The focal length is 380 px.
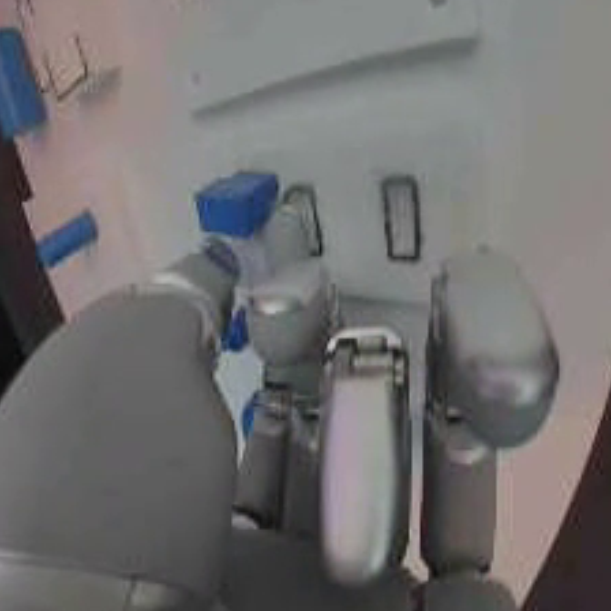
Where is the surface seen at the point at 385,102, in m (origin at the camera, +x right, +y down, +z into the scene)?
(0.027, -0.050, 0.111)

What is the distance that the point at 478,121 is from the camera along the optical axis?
103 mm

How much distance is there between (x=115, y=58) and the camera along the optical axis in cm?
15.1

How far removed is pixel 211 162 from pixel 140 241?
76 millimetres

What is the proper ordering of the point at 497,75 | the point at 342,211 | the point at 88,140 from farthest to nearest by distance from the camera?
the point at 88,140 > the point at 342,211 > the point at 497,75

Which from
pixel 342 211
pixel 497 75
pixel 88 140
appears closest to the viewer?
pixel 497 75

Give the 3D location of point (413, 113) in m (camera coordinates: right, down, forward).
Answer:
(0.034, -0.046, 0.108)

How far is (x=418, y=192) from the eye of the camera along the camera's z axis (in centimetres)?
11.4

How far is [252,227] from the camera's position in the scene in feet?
0.416

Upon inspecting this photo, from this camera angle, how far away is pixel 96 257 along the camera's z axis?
233 millimetres

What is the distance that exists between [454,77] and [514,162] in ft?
0.086

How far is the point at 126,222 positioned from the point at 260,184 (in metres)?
0.114

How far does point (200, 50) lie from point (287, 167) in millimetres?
50

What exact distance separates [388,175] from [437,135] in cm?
1.9

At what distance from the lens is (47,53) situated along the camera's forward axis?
14.9 centimetres

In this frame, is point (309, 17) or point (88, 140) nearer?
point (309, 17)

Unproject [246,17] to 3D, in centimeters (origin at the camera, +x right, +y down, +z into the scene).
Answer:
(-1.6, -7.9, 11.3)

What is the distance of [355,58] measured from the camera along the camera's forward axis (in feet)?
0.342

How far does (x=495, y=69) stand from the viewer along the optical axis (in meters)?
0.095

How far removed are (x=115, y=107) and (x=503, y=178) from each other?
6.98 inches

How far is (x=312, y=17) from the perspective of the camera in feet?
0.342

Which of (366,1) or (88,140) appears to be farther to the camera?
(88,140)

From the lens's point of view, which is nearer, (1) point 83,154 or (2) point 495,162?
(2) point 495,162
